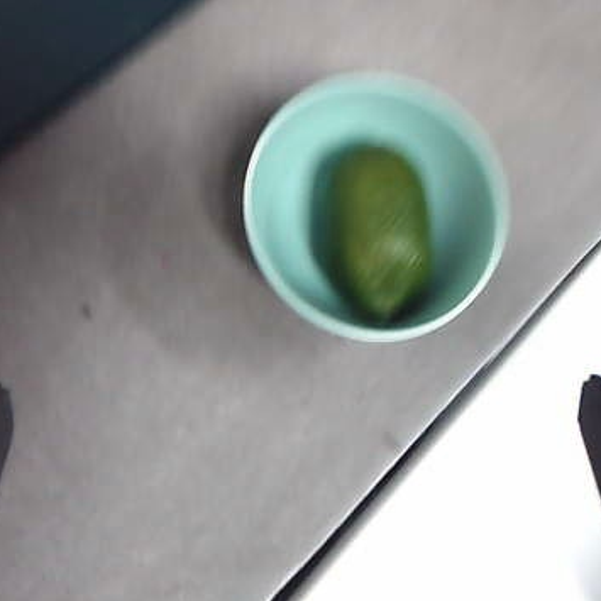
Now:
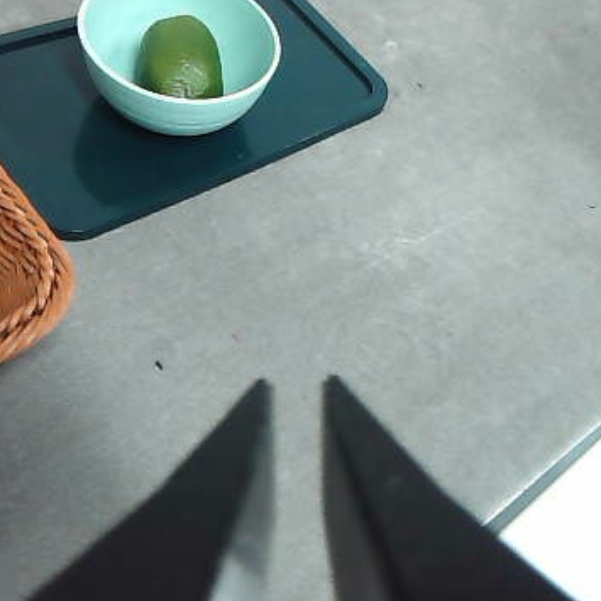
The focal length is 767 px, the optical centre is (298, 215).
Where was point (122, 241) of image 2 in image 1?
[19, 168]
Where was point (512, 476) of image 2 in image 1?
[471, 355]
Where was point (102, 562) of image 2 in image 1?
on the gripper
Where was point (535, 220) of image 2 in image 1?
[498, 37]
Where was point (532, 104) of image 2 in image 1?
out of view
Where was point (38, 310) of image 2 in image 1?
out of view
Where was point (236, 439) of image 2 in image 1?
on the gripper
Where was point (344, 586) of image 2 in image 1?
on the gripper
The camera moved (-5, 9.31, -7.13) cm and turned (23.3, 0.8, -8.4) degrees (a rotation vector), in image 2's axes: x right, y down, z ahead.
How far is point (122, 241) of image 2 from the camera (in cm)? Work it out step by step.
Match in image 1: (19, 168)
Lens distortion: small
Without the rotation = (19, 168) rotated by (-23.3, -0.8, 8.4) degrees = (-21, 445)
Shift in y = 445 - 241 = 204 px
Pixels from centre = 445 - 215 = 230 px
Depth = (focal length * move down - pixels from centre * move ahead) / shift = (767 * 9.31 - 230 * (-7.13)) / 204 = (7140.77 - (-1639.9)) / 204 = 8780.67 / 204 = 43.0 cm
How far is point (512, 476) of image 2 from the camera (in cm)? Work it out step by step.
Match in image 1: (471, 355)
Lens distortion: small
Without the rotation = (471, 355) rotated by (-23.3, -0.8, 8.4) degrees = (439, 753)
Shift in y = 753 - 476 = 277 px
Pixels from centre = 753 - 215 = 538 px
Depth = (focal length * move down - pixels from centre * move ahead) / shift = (767 * 9.31 - 538 * (-7.13)) / 277 = (7140.77 - (-3835.94)) / 277 = 10976.71 / 277 = 39.6 cm
